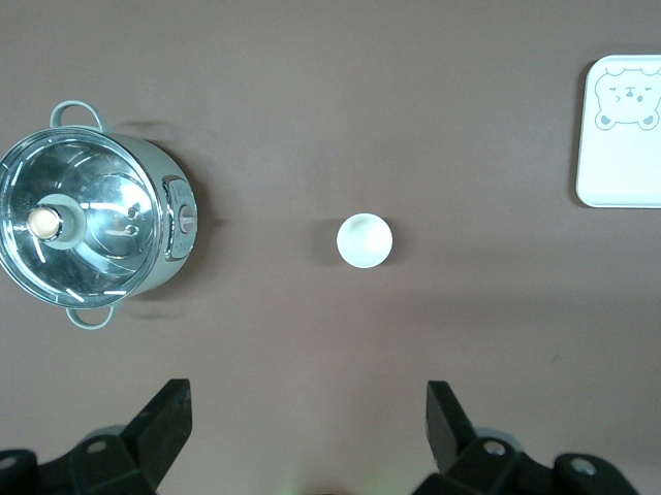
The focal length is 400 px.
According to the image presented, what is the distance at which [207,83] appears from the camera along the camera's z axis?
62.3 cm

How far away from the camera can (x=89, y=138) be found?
51.0cm

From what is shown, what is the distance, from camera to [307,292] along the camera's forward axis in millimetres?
662

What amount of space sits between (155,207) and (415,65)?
1.413 ft

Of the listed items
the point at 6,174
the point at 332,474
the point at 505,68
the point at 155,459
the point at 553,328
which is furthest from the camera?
the point at 332,474

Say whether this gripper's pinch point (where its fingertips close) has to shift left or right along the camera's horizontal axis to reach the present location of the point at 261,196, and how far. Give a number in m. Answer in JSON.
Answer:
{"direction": "left", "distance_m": 0.105}

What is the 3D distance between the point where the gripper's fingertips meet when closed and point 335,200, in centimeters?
49.6

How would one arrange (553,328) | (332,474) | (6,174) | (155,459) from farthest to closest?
(332,474) → (553,328) → (6,174) → (155,459)

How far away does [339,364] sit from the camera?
675mm

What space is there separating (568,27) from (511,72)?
10.1cm

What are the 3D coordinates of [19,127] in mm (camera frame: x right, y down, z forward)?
(-513, -203, 647)

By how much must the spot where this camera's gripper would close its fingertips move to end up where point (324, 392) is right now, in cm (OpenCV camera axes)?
(-0.5, 17.8, 51.9)

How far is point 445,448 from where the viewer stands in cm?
12.6

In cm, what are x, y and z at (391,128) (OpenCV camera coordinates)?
(9.0, -19.2, 61.9)

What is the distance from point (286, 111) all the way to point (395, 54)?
186mm

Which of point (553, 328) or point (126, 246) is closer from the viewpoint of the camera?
point (126, 246)

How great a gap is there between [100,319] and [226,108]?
415 mm

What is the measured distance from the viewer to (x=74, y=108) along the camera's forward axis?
63.7cm

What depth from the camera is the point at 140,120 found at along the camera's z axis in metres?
0.636

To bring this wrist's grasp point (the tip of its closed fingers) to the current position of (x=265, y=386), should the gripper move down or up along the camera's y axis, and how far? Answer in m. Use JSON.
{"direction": "down", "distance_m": 0.169}

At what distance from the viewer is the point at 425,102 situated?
0.611 metres

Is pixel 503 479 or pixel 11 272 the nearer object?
pixel 503 479

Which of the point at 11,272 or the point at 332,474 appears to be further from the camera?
the point at 332,474

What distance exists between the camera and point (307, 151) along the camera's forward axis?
24.81 inches

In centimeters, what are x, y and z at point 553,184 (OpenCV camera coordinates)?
(34.1, -10.6, 61.8)

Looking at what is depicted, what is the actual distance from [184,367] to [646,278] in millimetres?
773

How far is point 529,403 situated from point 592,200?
1.135 feet
